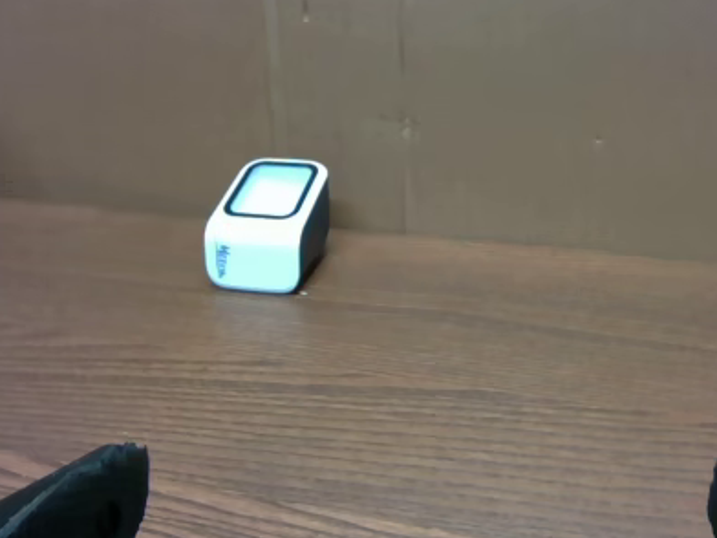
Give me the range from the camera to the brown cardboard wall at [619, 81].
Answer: It's 52.0 centimetres away.
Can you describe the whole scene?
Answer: A small white and dark boxy device with a framed window on top, which looks like a desktop scanner, sits on a brown wood-grained surface. Behind it is a plain brown wall that looks like cardboard. Dark gripper tips show at the lower left and right edges, and the rest of the surface is empty.
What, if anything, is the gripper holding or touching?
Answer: The gripper isn't holding or touching anything.
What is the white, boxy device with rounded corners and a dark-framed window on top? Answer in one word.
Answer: Scanner
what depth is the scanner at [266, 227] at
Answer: Approximately 52.5 centimetres.
